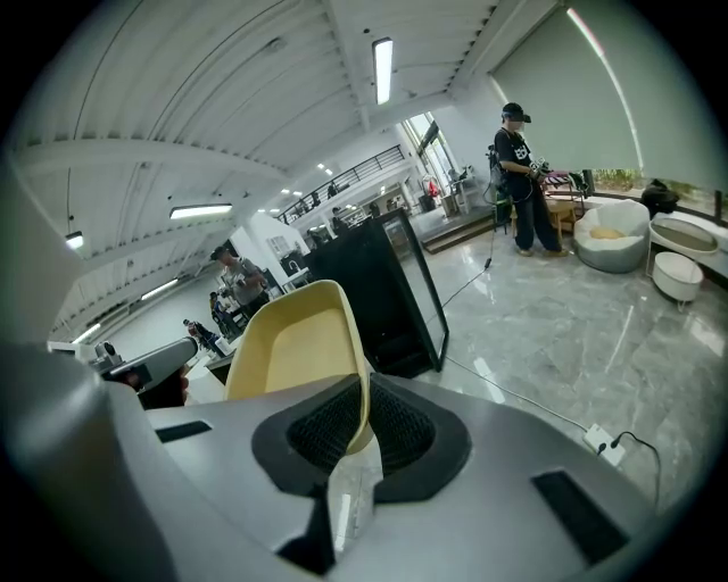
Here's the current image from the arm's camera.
Between the fridge at (382,297) and pixel (222,198), the one that comes first in depth is the fridge at (382,297).
The nearer to the camera, of pixel (316,252) and pixel (457,316), is pixel (316,252).
Taking depth into account, the fridge at (382,297) and pixel (457,316) are 0.86 m apart.
Measured from the camera, pixel (463,159) is 3.15 m away.
In this image, the depth of pixel (479,208) is roughly 3.30 m.
The distance between the lens and pixel (375,359) is 1.15 m.
Pixel (225,167) sits 1.64 m from the camera.
